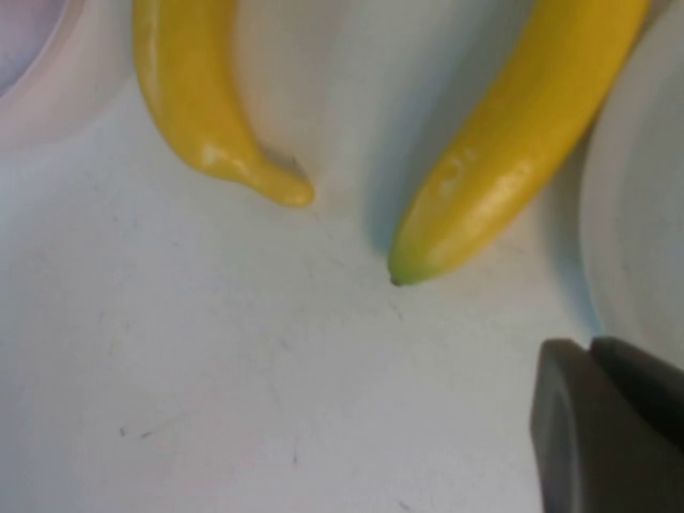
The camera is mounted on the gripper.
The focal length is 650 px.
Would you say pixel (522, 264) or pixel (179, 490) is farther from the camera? Pixel (179, 490)
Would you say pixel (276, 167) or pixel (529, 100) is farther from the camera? Pixel (276, 167)
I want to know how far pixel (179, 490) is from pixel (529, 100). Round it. 9 inches
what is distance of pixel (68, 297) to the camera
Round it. 12 inches
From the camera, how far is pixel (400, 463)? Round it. 11 inches
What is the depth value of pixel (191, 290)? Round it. 12 inches
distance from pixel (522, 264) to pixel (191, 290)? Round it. 6 inches
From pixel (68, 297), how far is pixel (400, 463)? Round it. 7 inches
